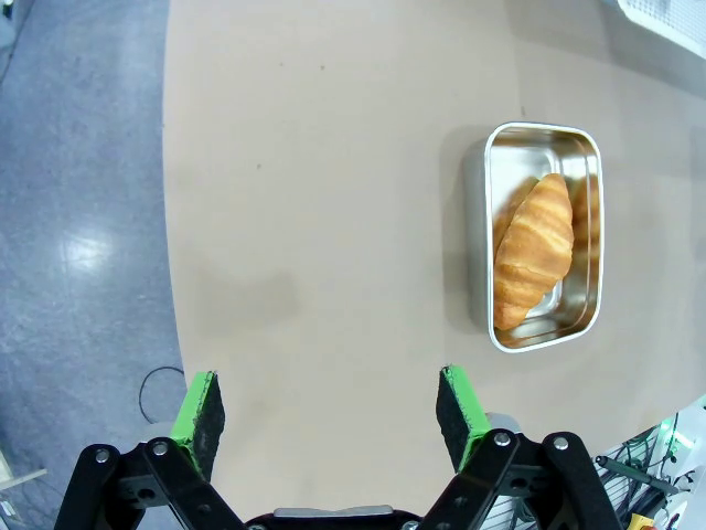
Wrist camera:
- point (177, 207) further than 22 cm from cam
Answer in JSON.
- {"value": true}
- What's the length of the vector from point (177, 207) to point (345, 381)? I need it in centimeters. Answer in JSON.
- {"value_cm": 21}
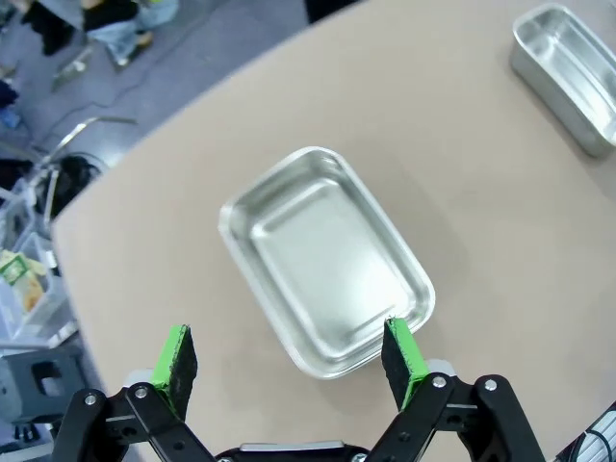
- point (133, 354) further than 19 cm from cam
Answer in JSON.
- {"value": true}
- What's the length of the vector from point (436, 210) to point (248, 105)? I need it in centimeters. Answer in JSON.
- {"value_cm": 25}
